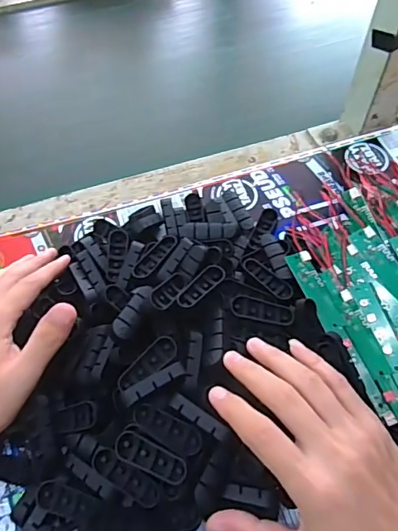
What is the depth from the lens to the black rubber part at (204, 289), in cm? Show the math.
Opposite edges: (179, 306), (222, 268)
Physical size across the line of sight ≈ 4.6 cm
Size in pixels = √((222 - 179)² + (306 - 268)²) = 57 px
Focal length ≈ 470 px
Distance from the camera = focal length × physical size / size in pixels = 470 × 4.6 / 57 = 37.9 cm
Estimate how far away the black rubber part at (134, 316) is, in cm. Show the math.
Opposite edges: (151, 287), (117, 338)
Physical size across the line of sight ≈ 4.6 cm
Size in pixels = √((151 - 117)² + (338 - 287)²) = 61 px
Distance from the camera = focal length × physical size / size in pixels = 470 × 4.6 / 61 = 35.4 cm
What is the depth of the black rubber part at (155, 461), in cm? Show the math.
Opposite edges: (117, 439), (185, 478)
Physical size across the line of sight ≈ 5.1 cm
Size in pixels = √((185 - 117)² + (478 - 439)²) = 78 px
Distance from the camera = focal length × physical size / size in pixels = 470 × 5.1 / 78 = 30.7 cm
